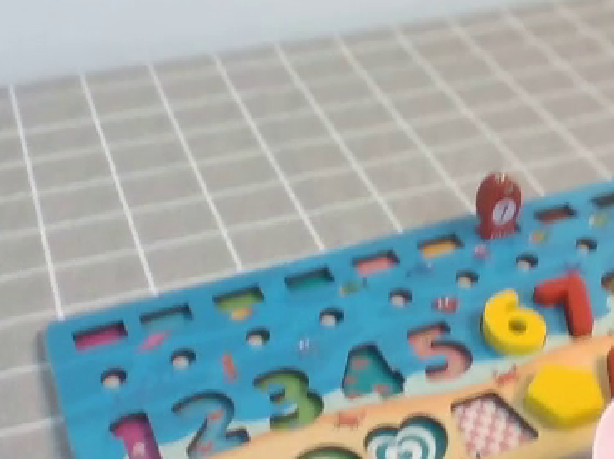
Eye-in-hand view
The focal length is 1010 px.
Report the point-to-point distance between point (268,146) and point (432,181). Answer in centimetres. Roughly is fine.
11 centimetres
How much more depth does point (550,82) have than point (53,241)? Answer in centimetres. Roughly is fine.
13 centimetres
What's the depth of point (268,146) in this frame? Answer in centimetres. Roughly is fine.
66 centimetres
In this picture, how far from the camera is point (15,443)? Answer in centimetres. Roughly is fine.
46 centimetres
